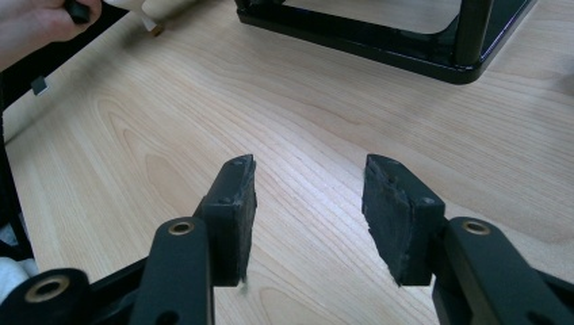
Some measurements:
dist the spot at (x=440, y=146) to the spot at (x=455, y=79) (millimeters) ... 56
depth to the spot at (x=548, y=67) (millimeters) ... 193
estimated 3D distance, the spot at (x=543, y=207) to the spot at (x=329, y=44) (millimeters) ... 202
